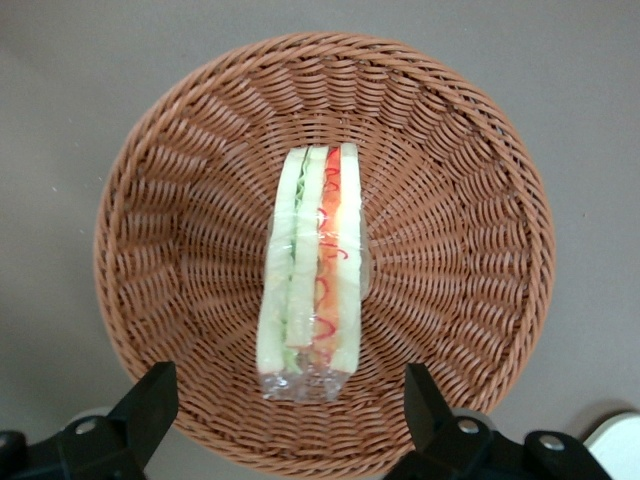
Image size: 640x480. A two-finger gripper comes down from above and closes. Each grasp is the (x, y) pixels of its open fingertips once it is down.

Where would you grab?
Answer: [[227, 293], [399, 300]]

